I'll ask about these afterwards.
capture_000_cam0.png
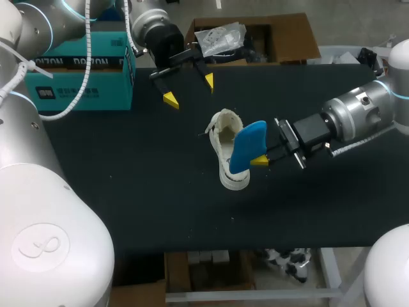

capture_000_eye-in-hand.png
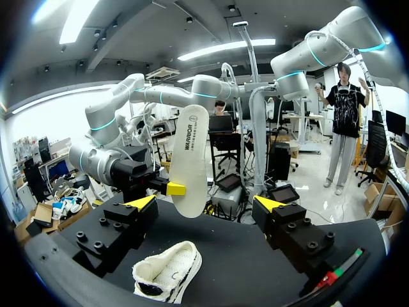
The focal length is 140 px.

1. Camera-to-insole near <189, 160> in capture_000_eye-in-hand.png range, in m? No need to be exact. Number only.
0.28
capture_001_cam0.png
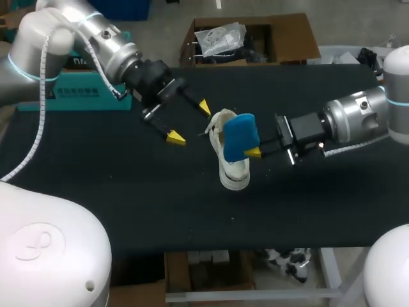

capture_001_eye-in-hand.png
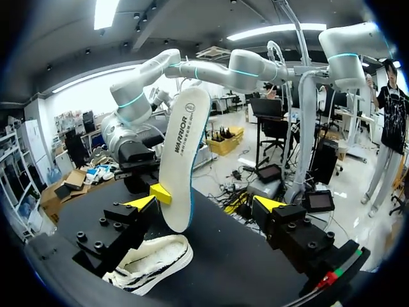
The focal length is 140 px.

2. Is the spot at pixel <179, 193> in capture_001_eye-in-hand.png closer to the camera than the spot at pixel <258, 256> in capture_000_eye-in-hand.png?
yes
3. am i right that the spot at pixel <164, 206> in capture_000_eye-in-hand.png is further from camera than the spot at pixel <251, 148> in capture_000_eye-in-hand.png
no
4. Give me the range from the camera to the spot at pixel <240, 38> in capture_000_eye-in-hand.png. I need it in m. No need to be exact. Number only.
2.85
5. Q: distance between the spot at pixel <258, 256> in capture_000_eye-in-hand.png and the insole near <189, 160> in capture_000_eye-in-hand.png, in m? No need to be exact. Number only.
0.30
